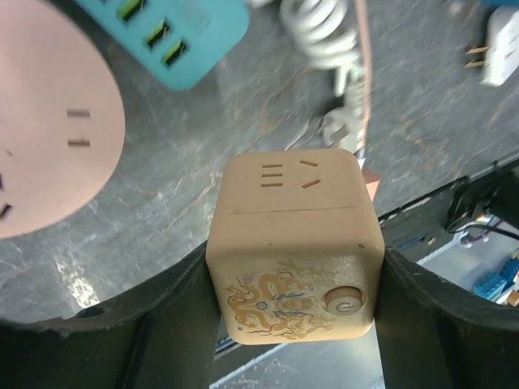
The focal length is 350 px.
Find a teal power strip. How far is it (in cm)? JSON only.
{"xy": [178, 34], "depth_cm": 14.0}
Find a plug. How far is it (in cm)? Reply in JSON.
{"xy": [294, 254], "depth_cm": 10.5}
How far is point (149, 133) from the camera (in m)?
0.185
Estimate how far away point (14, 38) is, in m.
0.114
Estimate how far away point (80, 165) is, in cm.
14.6
